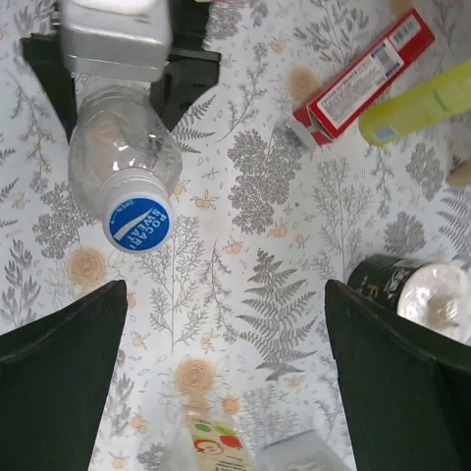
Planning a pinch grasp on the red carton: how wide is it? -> ~4.7 cm.
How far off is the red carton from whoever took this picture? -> ~42.8 cm.
